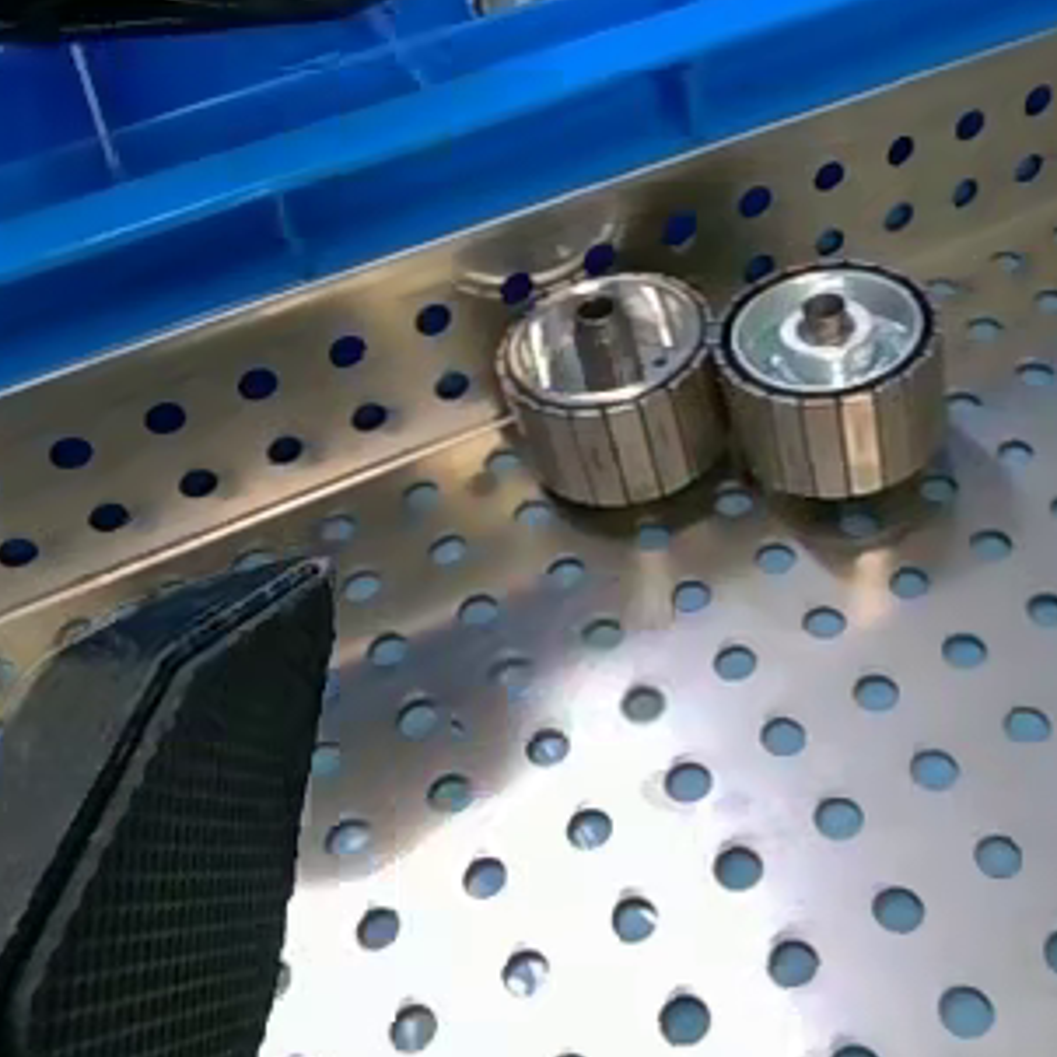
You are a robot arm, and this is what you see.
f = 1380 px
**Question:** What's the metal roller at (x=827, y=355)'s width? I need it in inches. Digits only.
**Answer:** 1.3

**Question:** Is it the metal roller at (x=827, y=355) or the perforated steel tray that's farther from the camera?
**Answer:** metal roller

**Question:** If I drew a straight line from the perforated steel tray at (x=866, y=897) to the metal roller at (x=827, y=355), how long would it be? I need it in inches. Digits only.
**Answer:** 3.2

